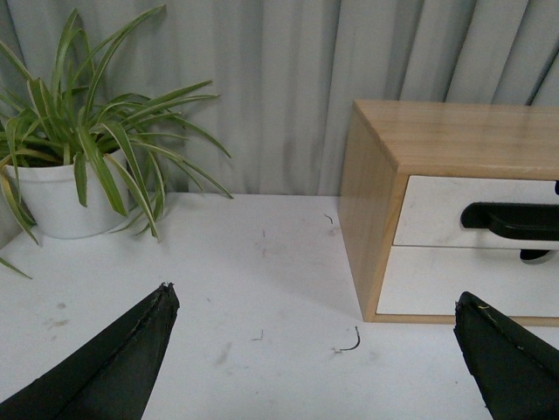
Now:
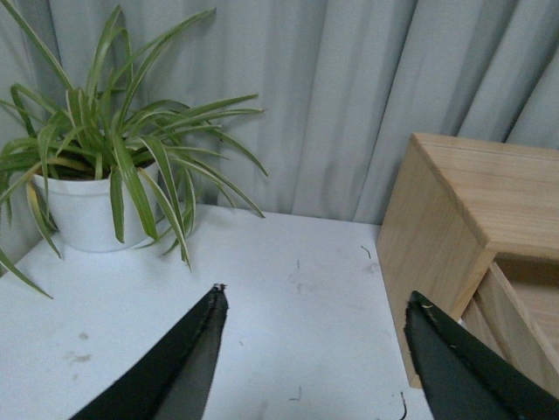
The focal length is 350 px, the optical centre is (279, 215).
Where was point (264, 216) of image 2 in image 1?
[232, 197]
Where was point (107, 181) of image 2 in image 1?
[74, 164]
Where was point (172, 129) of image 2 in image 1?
[135, 118]
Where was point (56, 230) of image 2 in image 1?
[34, 223]
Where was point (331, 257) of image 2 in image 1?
[296, 226]
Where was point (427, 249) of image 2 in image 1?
[367, 196]
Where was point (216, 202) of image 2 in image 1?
[187, 189]
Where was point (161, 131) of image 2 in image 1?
[125, 122]
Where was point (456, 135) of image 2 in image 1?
[396, 100]
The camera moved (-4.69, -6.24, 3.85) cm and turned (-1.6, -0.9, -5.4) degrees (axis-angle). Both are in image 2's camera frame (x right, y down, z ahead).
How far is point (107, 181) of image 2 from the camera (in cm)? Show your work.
Same point in image 1: (74, 164)
Lens distortion: small
Corrected for the turn = (74, 164) rotated by (1.6, 0.9, 5.4) degrees = (86, 136)
Disparity in y = 136 - 181 = -45 px
Pixels from centre = 136 - 215 = -79 px
Depth = (focal length * move down - pixels from centre * move ahead) / disparity = (350 * (-6.24) - (-79) * 3.85) / (-45) = (-2184 - (-304.15)) / (-45) = -1879.85 / (-45) = 41.8 cm
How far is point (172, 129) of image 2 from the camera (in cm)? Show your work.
Same point in image 1: (135, 118)
Lens distortion: small
Corrected for the turn = (135, 118) rotated by (1.6, 0.9, 5.4) degrees = (150, 95)
Disparity in y = 95 - 129 = -34 px
Pixels from centre = 95 - 215 = -120 px
Depth = (focal length * move down - pixels from centre * move ahead) / disparity = (350 * (-6.24) - (-120) * 3.85) / (-34) = (-2184 - (-462)) / (-34) = -1722 / (-34) = 50.6 cm
